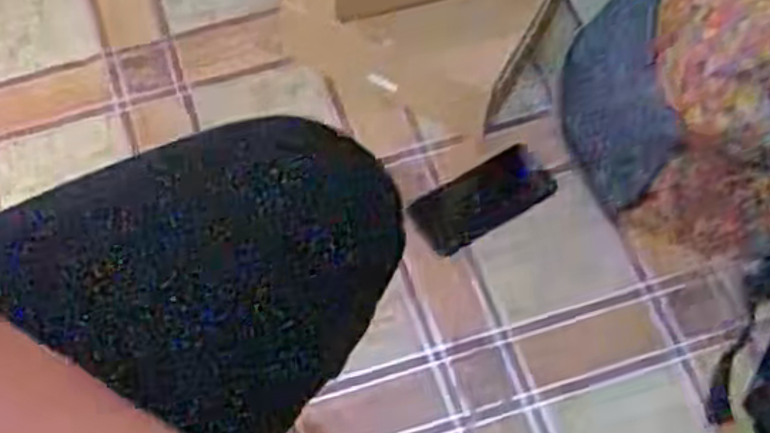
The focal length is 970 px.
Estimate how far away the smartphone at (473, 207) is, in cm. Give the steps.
Edge pixels: (420, 236), (542, 165)
Physical size across the line of sight ≈ 15.3 cm
Apparent size = sqrt((542 - 420)^2 + (236 - 165)^2) = 141 px
Depth = focal length * physical size / apparent size = 970 * 15.3 / 141 = 105.3 cm
